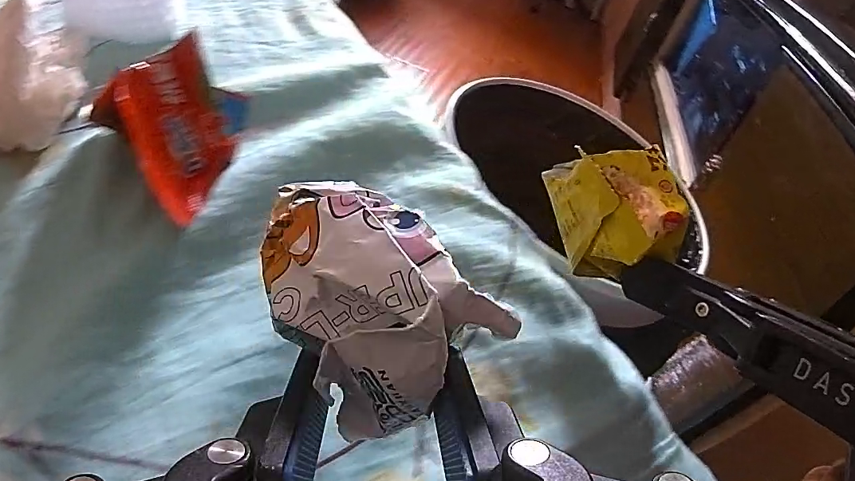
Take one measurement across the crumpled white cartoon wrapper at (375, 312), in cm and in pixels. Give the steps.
Physical span ≈ 5.4 cm
Endpoints: (275, 198), (440, 387)
Apparent span = √((440 - 275)² + (387 - 198)²) = 251 px
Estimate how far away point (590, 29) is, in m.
1.952
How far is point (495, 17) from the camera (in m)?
1.713
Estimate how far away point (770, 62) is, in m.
0.494
